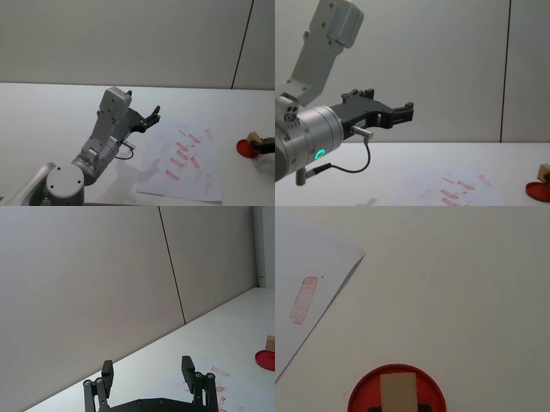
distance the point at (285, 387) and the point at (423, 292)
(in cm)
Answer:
12.6cm
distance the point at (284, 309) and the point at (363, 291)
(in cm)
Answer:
6.5cm
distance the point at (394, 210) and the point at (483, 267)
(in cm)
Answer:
9.6cm
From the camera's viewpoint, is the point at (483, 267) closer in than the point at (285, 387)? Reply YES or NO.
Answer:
NO
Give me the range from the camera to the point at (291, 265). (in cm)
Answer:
26.8cm
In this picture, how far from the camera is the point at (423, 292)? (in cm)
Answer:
25.2cm
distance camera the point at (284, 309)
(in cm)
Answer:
24.8cm
